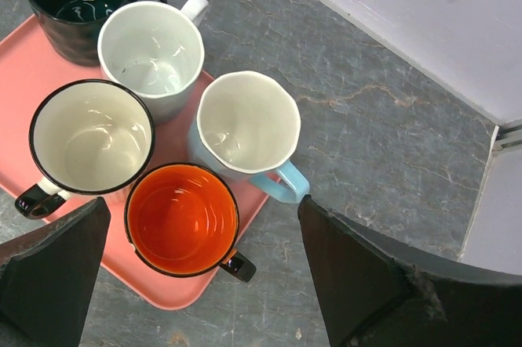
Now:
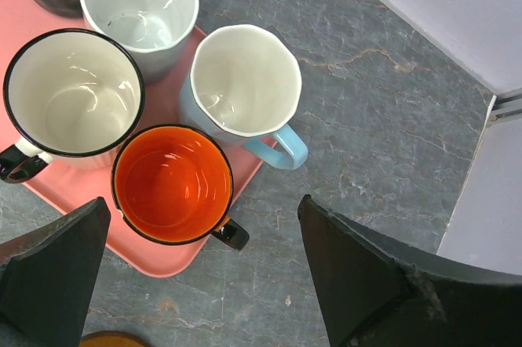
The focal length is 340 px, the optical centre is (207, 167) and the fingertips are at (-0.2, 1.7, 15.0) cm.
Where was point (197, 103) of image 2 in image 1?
[203, 143]
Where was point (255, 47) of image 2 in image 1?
[257, 90]
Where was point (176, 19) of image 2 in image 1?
[184, 66]
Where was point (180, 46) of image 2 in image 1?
[188, 90]
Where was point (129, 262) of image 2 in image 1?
[140, 295]
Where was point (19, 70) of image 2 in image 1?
[43, 116]
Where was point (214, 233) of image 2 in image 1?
[222, 265]
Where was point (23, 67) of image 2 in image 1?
[47, 113]
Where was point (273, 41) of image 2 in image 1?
[273, 85]
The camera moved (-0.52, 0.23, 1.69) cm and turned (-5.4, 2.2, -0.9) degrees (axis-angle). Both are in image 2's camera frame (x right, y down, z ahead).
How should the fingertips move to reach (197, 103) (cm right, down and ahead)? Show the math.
Match in image 1: (203, 143)
Lens distortion: small
Without the rotation = (203, 143) rotated by (5.4, -2.2, 0.9) degrees = (190, 110)
Disparity in x = 190 - 197 = -7 px, too small to triangulate
Depth ≈ 22.9 cm
Right of the camera = (x - centre x) · depth / focal length = (197 - 207) · 22.9 / 340 = -0.7 cm
Down from the camera = (y - centre y) · depth / focal length = (103 - 167) · 22.9 / 340 = -4.3 cm
Offset = (right, down, depth) - fingertips = (-0.7, -4.3, 22.9) - (-0.2, 1.7, 15.0) = (-0.5, -6.0, 7.9) cm
Between the fingers? no
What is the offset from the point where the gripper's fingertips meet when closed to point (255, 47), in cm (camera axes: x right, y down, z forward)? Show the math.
Match in image 1: (257, 90)
Lens distortion: small
Without the rotation = (257, 90) rotated by (5.4, -2.2, 0.9) degrees = (246, 57)
Disparity in y = 57 - 47 = 10 px
Pixels from centre = 57 - 167 = -110 px
Depth = (focal length · move down - pixels from centre · move ahead) / disparity = (340 · 0.23 - (-110) · 1.69) / 10 = (78.2 - (-185.9)) / 10 = 264.1 / 10 = 26.4 cm
Right of the camera = (x - centre x) · depth / focal length = (255 - 207) · 26.4 / 340 = 3.7 cm
Down from the camera = (y - centre y) · depth / focal length = (47 - 167) · 26.4 / 340 = -9.3 cm
Offset = (right, down, depth) - fingertips = (3.7, -9.3, 26.4) - (-0.2, 1.7, 15.0) = (3.9, -11.0, 11.4) cm
Between the fingers? no
